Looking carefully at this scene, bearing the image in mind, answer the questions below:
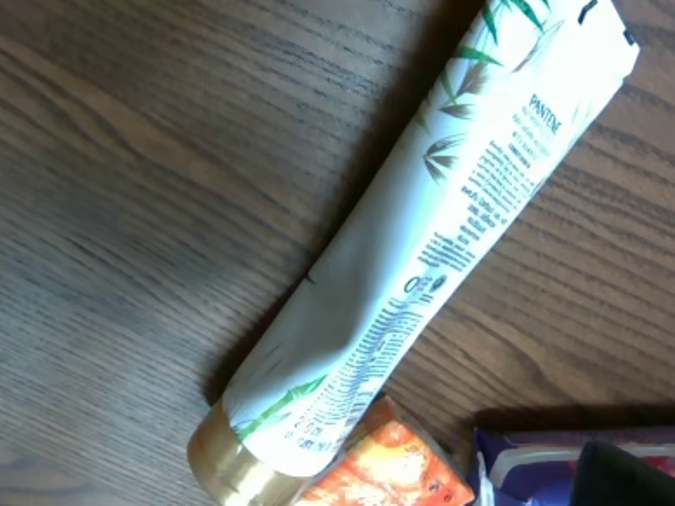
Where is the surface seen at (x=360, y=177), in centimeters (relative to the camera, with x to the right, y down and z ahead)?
(0.8, -2.8, 21.3)

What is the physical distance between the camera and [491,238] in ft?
0.664

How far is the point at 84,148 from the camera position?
19.2 centimetres

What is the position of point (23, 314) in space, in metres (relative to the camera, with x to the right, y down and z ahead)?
(-0.125, 0.024, 0.210)

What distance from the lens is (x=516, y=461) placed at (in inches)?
9.16

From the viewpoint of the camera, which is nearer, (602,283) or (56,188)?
(56,188)

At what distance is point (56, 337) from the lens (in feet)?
0.706

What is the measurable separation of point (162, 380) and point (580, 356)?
7.13 inches

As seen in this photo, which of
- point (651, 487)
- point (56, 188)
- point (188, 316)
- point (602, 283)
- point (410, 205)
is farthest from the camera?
point (602, 283)

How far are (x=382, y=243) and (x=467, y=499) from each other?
13.4 cm

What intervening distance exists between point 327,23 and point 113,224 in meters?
0.104

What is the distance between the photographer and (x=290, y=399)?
18.9 centimetres

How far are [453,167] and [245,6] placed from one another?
8.7cm

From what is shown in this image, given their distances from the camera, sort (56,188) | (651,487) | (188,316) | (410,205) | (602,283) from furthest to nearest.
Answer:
(602,283) → (188,316) → (56,188) → (410,205) → (651,487)

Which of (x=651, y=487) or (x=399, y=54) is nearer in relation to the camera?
(x=651, y=487)

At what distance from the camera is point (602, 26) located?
18.4cm

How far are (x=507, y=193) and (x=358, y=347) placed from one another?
2.69 inches

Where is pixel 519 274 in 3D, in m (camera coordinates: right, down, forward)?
(0.073, 0.009, 0.239)

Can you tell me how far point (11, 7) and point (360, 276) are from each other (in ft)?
0.470

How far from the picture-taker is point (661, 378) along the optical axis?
0.883 ft

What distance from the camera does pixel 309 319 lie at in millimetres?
195

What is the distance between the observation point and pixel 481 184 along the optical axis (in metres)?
0.175

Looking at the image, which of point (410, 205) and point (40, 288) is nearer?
point (410, 205)
